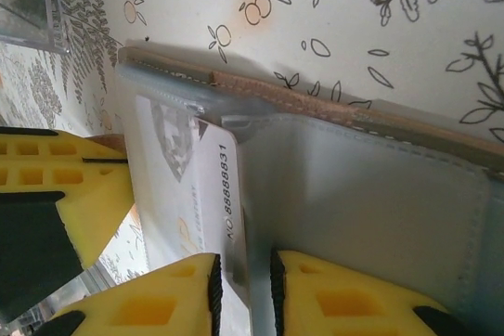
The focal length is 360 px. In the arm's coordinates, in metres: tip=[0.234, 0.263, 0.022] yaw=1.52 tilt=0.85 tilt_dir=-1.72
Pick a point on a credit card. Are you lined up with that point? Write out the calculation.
Credit card: pixel (208, 197)
Spot straight below the gripper: (247, 268)
Offset right in the image ≈ -0.012 m
Offset up in the image ≈ 0.016 m
Image right, in the arm's axes = (cos(yaw), sin(yaw)) = (cos(1.52), sin(1.52)) = (0.051, 0.999)
Image up, in the arm's axes = (-sin(yaw), cos(yaw)) = (-0.999, 0.051)
Move = offset right * image right + offset up * image up = -0.012 * (0.051, 0.999) + 0.016 * (-0.999, 0.051) = (-0.017, -0.011) m
Goal = tip + move = (0.234, 0.263) + (-0.017, -0.011) = (0.217, 0.252) m
Length of the move = sqrt((-0.017)^2 + (-0.011)^2) = 0.02025 m
Lined up (within 0.02 m)? 0.02025 >= 0.02, so no
